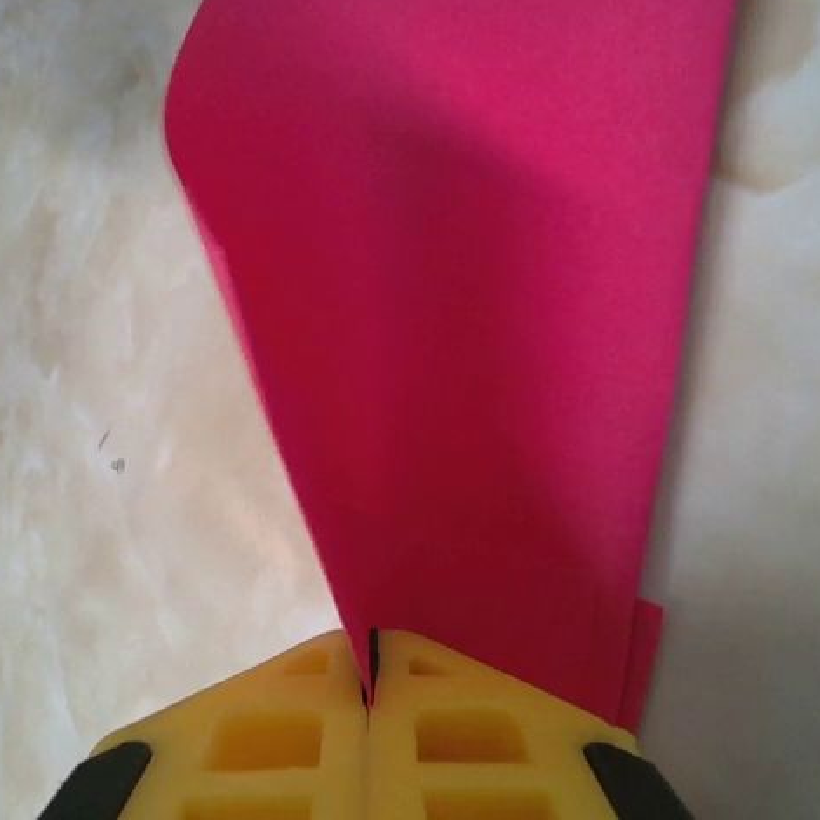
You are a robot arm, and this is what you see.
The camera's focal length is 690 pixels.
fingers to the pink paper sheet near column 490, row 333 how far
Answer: 4.9 centimeters
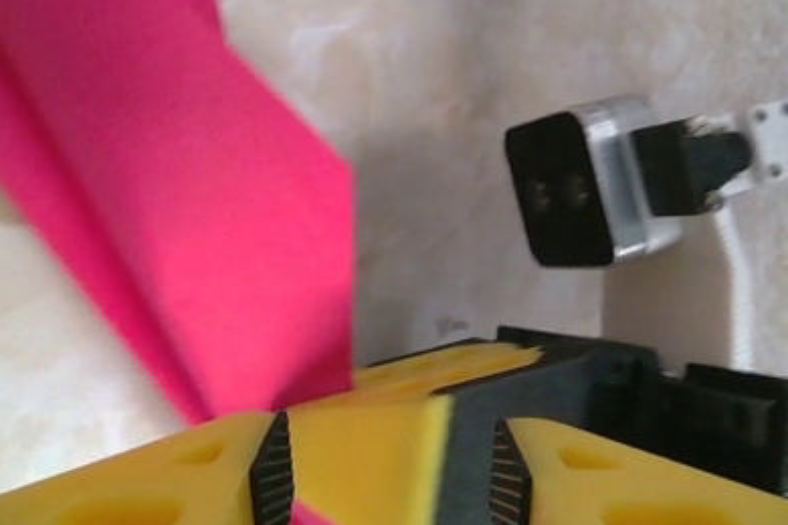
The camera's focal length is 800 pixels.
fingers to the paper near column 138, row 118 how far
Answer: 8.7 centimeters
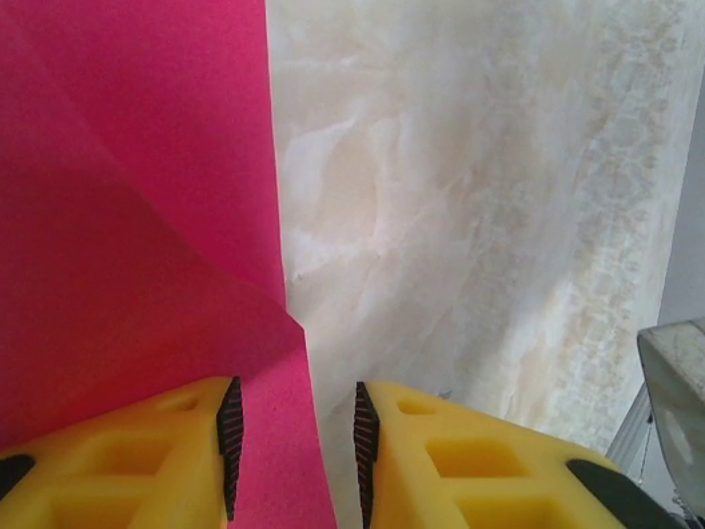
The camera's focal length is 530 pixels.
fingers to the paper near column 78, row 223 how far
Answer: 5.0 centimeters
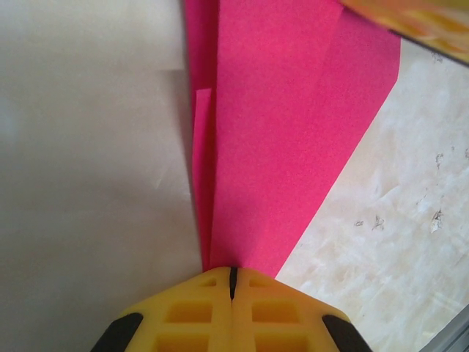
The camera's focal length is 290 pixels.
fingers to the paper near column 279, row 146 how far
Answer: 4.7 centimeters
